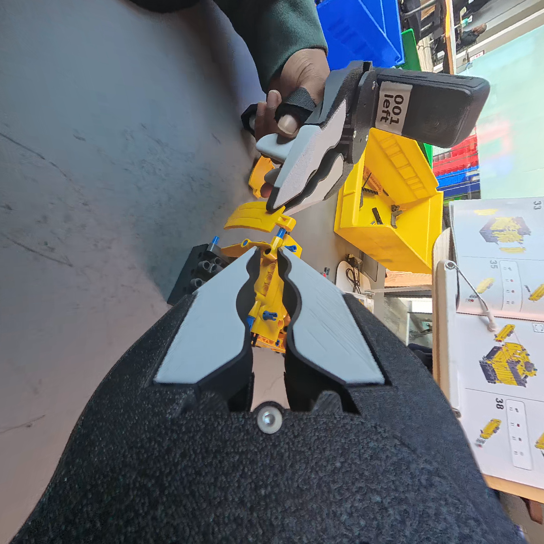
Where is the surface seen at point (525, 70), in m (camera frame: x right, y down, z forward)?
(4.087, -3.251, 3.680)

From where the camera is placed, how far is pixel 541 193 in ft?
10.308

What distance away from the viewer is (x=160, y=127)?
0.197 metres

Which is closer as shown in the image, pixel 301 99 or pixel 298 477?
pixel 298 477

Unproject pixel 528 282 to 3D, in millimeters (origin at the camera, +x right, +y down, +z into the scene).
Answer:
(327, 14, 291)

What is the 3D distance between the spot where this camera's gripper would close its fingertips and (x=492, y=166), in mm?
5175

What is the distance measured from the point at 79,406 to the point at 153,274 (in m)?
0.098

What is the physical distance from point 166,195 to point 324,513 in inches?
8.53

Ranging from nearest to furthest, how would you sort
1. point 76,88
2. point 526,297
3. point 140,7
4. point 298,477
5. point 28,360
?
point 298,477
point 28,360
point 76,88
point 140,7
point 526,297

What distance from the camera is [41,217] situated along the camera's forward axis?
141 mm

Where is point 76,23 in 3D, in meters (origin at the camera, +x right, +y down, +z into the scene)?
(-0.135, -0.172, 0.158)

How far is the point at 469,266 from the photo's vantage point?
1.040ft

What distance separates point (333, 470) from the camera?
0.144 feet

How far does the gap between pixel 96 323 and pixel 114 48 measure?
0.682 ft

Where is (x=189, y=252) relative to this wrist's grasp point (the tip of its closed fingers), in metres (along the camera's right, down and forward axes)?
(-0.076, -0.004, 0.058)

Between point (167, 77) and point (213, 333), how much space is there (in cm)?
24.3

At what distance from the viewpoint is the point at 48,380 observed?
5.48 inches

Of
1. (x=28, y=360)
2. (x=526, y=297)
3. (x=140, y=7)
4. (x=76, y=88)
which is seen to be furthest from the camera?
(x=526, y=297)

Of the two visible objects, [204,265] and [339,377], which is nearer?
[339,377]

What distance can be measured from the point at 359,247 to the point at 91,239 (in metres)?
0.440

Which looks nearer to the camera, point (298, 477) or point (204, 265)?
point (298, 477)

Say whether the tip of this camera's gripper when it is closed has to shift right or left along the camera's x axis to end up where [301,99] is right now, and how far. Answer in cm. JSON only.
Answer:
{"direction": "right", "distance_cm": 2.2}

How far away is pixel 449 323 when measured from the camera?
0.306 m

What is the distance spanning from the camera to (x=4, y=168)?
0.130 meters

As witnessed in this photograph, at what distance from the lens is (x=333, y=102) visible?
15.7 cm

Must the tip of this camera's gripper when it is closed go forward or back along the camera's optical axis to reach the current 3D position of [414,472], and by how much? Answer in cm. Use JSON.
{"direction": "back", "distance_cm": 10.9}

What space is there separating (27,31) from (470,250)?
1.589ft
